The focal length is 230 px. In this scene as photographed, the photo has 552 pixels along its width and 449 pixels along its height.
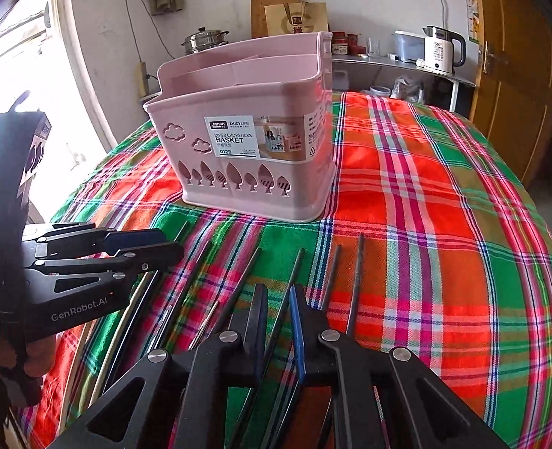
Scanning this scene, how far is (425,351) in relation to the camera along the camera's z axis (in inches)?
3.91

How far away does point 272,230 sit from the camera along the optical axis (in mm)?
182

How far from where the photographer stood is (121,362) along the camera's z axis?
11.6 cm

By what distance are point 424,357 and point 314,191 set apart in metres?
0.141

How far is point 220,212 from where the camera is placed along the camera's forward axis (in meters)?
0.208

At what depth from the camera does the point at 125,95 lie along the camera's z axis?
3.269 ft

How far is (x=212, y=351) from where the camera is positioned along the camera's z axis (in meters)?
0.067

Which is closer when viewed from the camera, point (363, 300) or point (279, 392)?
point (279, 392)

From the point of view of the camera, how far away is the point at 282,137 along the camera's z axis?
0.139 meters

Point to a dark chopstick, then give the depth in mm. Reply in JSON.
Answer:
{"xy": [297, 267], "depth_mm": 155}

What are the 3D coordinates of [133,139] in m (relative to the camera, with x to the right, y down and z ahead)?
(-0.314, -0.191, 0.416)

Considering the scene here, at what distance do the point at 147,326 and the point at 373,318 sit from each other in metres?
0.154

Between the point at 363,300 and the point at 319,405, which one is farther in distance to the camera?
the point at 363,300

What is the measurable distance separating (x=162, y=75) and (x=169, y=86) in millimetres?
14

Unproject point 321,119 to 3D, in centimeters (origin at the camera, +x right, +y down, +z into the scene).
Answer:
(3.1, -7.3, 14.6)

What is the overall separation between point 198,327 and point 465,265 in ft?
0.645

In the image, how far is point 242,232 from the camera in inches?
7.25

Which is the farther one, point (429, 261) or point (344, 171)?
point (344, 171)
